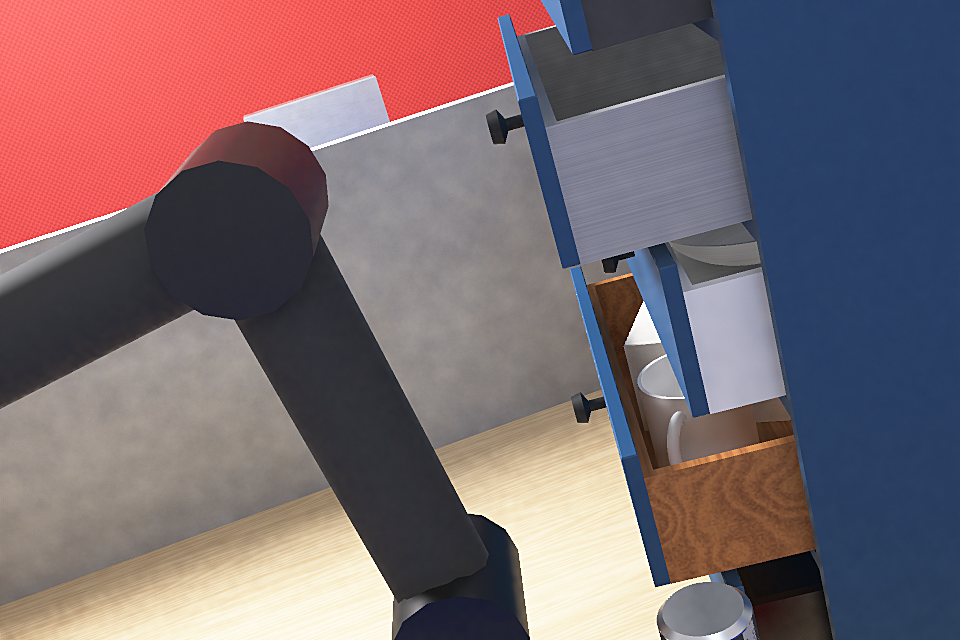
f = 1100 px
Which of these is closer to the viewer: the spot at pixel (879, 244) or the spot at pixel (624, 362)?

the spot at pixel (879, 244)

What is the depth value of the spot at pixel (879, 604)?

79.0 centimeters

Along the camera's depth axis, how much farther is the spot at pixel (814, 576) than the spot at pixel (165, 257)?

35.6 centimeters

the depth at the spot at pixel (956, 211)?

67.7 centimeters

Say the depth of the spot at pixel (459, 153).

128.2 centimeters

